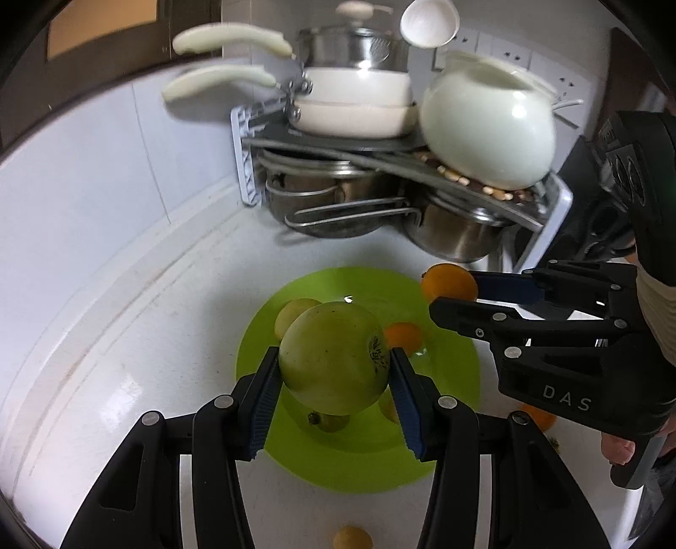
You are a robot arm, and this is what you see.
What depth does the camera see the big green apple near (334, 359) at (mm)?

89mm or so.

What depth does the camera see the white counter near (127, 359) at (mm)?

211mm or so.

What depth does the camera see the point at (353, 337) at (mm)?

94mm or so.

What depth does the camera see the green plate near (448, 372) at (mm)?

216mm or so.

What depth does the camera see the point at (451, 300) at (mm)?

131mm or so.

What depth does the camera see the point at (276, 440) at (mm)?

167mm or so.

